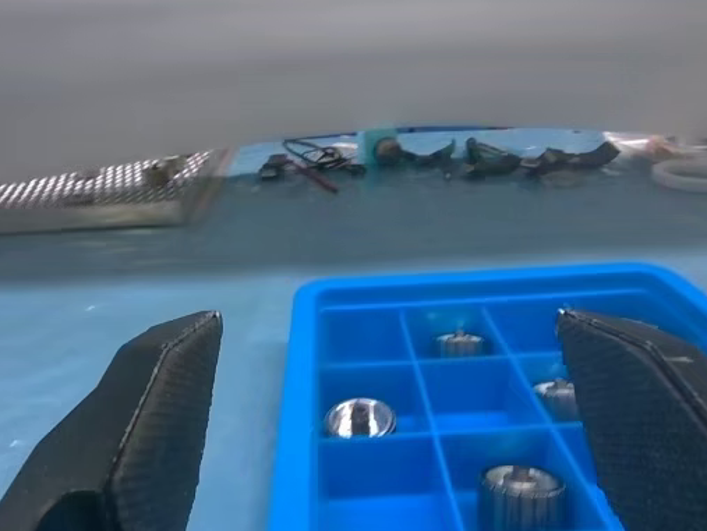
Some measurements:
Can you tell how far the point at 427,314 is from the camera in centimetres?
35.3 centimeters

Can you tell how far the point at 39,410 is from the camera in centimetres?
34.4 centimeters

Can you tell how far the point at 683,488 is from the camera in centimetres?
6.9 centimeters

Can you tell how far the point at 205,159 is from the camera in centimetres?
81.3 centimeters

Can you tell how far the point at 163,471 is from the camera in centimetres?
7.1 centimeters

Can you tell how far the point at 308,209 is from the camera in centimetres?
68.8 centimeters

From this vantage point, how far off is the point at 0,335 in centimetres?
43.6 centimeters

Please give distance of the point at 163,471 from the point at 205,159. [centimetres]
78.9 centimeters

